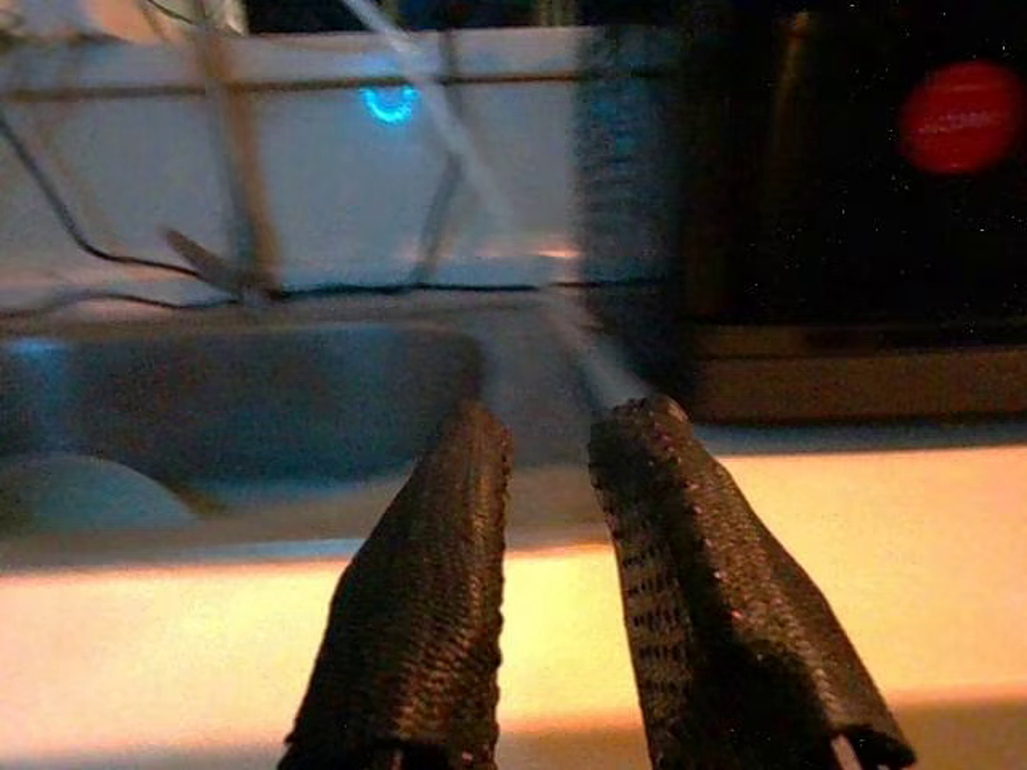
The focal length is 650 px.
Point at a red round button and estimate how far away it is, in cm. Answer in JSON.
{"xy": [960, 117], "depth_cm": 24.8}
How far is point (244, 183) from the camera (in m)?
0.59
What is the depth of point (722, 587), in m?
0.06
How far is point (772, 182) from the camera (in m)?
0.25
